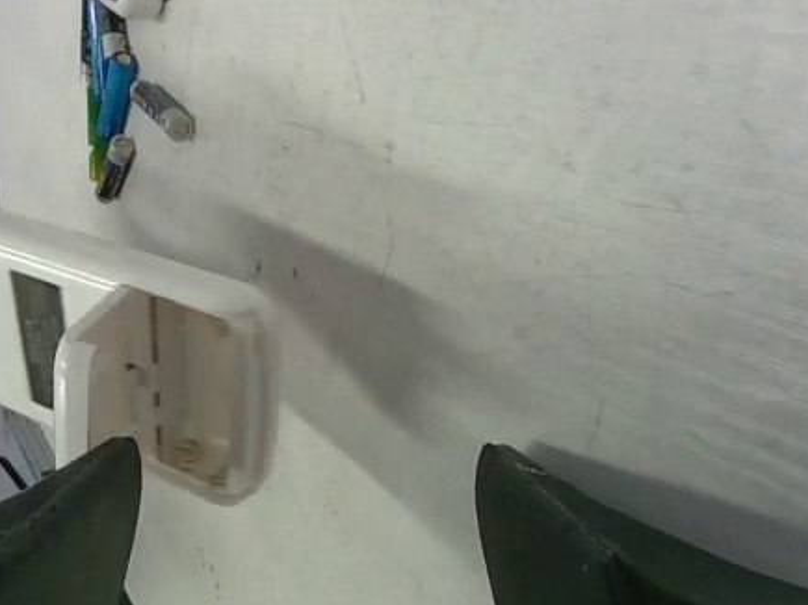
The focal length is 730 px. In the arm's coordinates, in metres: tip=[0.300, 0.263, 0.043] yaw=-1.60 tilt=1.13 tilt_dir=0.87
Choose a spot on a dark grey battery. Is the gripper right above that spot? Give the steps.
Dark grey battery: pixel (119, 158)
Where the gripper would land: (451, 427)
Gap right in the picture: about -0.211 m
Gap up in the picture: about 0.061 m
Picture right, in the arm's axes = (cos(yaw), sin(yaw)) = (cos(-1.60), sin(-1.60)) = (-0.029, -1.000)
Picture up, in the arm's axes = (-sin(yaw), cos(yaw)) = (1.000, -0.029)
Move = gap right * picture right + gap up * picture up = -0.211 * (-0.029, -1.000) + 0.061 * (1.000, -0.029) = (0.067, 0.209) m
New position = tip + move = (0.300, 0.263) + (0.067, 0.209) = (0.367, 0.472) m
Length of the move = sqrt(0.067^2 + 0.209^2) = 0.219 m
Lined up (within 0.02 m)? 0.219 >= 0.02, so no
